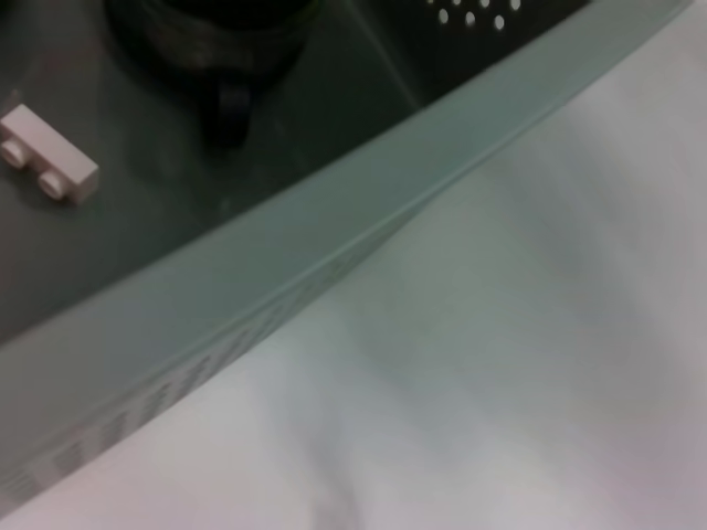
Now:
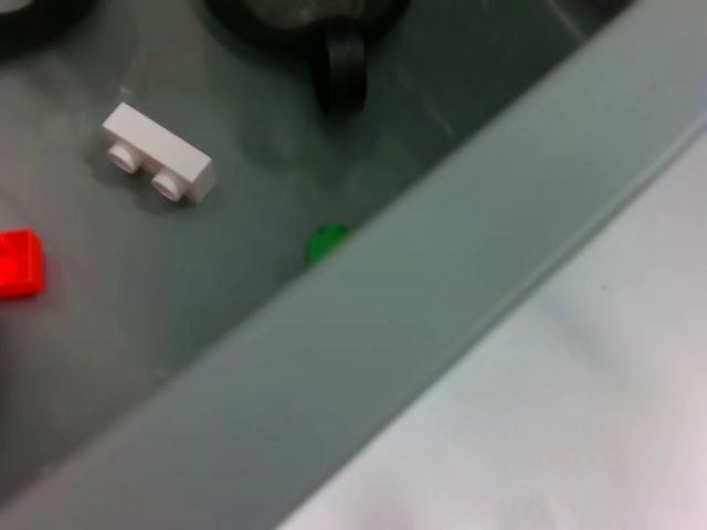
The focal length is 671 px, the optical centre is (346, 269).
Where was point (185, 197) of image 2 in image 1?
[67, 197]
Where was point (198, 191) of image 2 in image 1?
[80, 194]
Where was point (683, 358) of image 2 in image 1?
[475, 387]
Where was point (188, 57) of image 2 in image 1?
[86, 74]
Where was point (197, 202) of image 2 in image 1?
[77, 204]
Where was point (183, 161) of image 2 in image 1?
[72, 165]
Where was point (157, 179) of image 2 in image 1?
[43, 177]
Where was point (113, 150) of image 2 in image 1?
[5, 145]
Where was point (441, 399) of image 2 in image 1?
[279, 402]
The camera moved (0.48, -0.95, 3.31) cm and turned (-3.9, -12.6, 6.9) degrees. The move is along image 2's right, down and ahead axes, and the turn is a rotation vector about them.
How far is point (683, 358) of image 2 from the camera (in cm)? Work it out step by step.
Match in image 1: (475, 387)
Lens distortion: small
With the camera's turn undone = (475, 387) rotated by (3.9, 12.6, -6.9) degrees = (647, 321)
Disparity in y = 321 - 358 = -37 px
Pixels from centre = 321 - 269 = 52 px
Depth = (focal length * move down - pixels from centre * move ahead) / disparity = (671 * (-0.95) - 52 * 3.31) / (-37) = (-637.45 - 172.12) / (-37) = -809.57 / (-37) = 21.9 cm
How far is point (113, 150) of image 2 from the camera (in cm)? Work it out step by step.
Match in image 1: (5, 145)
Lens distortion: small
With the camera's turn undone = (5, 145) rotated by (3.9, 12.6, -6.9) degrees = (158, 140)
Disparity in x = 158 - 113 = 45 px
Pixels from centre = 158 - 346 = -188 px
Depth = (focal length * move right - pixels from centre * move ahead) / disparity = (671 * 0.48 - (-188) * 3.31) / 45 = (322.08 - (-622.28)) / 45 = 944.36 / 45 = 21.0 cm
